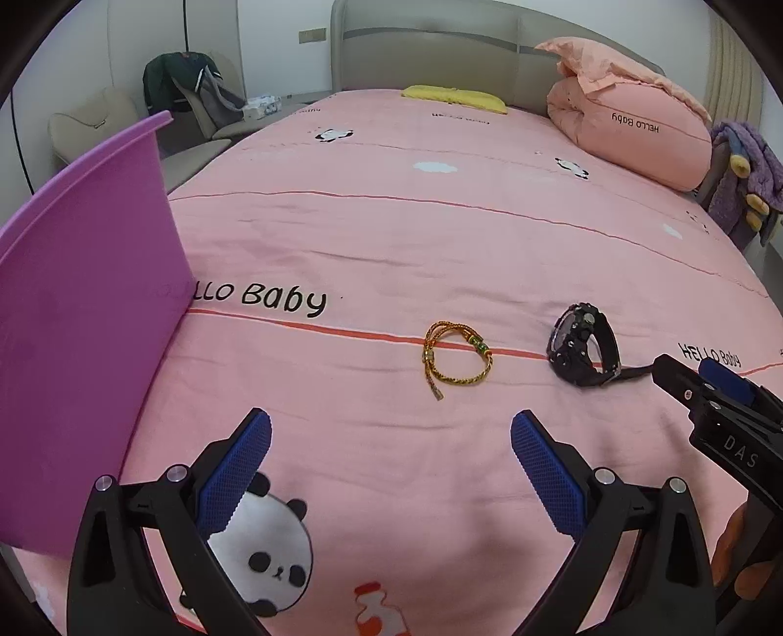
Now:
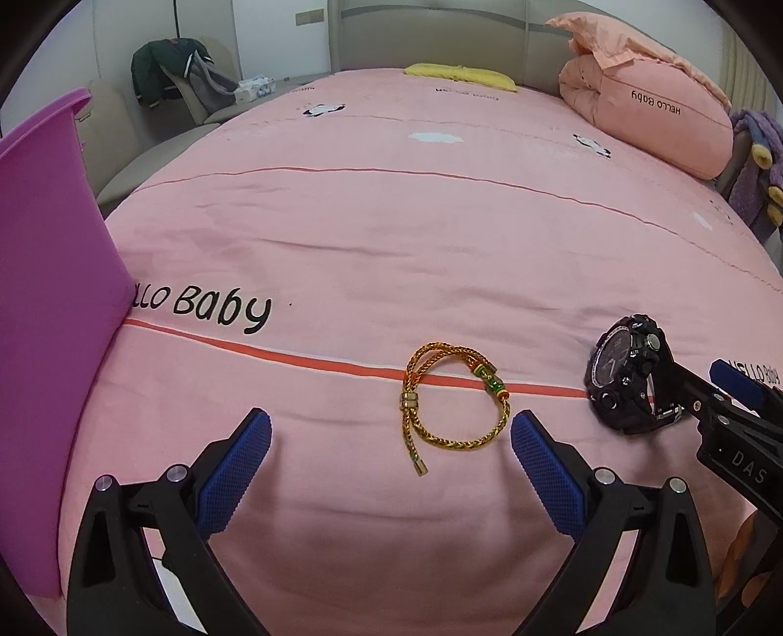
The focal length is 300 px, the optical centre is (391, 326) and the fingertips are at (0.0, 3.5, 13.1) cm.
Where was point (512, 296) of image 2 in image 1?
[494, 293]
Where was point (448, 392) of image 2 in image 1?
[452, 351]
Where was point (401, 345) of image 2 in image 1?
[419, 323]
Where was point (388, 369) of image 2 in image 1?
[413, 338]
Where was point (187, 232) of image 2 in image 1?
[237, 242]
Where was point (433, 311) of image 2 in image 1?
[438, 302]
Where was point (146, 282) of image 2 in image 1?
[206, 280]
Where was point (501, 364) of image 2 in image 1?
[487, 336]
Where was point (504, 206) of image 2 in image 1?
[491, 228]
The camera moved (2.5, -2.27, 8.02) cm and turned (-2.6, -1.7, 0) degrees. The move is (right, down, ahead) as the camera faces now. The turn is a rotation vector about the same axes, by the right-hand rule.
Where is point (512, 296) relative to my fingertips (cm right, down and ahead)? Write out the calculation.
In image 1: (494, 293)
Lens distortion: small
With the camera's turn undone = (494, 293) rotated by (2.6, 1.7, 0) degrees = (505, 279)
Shift in y = 279 - 296 = -17 px
Pixels from centre = 279 - 326 = -47 px
Depth = (focal length × move down - pixels from centre × move ahead) / shift = (300 × (-2.27) - (-47) × 8.02) / (-17) = (-681 - (-376.94)) / (-17) = -304.06 / (-17) = 17.9 cm
Right of the camera ≈ 7.7 cm
Down from the camera ≈ -1.9 cm
Offset = (right, down, depth) - fingertips = (7.7, -1.9, 17.9) - (0.0, 3.5, 13.1) = (7.7, -5.4, 4.8) cm
Between the fingers? no
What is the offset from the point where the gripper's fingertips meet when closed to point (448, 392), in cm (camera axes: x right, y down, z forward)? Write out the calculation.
In image 1: (452, 351)
Lens distortion: small
With the camera's turn undone = (452, 351) rotated by (2.6, 1.7, 0) degrees = (461, 337)
Shift in y = 337 - 392 = -55 px
Pixels from centre = 337 - 326 = 11 px
Depth = (focal length × move down - pixels from centre × move ahead) / shift = (300 × (-2.27) - 11 × 8.02) / (-55) = (-681 - 88.22) / (-55) = -769.22 / (-55) = 14.0 cm
Right of the camera = (x - centre x) × depth / focal length = (448 - 391) × 14.0 / 300 = 2.7 cm
Down from the camera = (y - centre y) × depth / focal length = (392 - 326) × 14.0 / 300 = 3.1 cm
Offset = (right, down, depth) - fingertips = (2.7, 3.1, 14.0) - (0.0, 3.5, 13.1) = (2.7, -0.4, 0.9) cm
Between the fingers? maybe
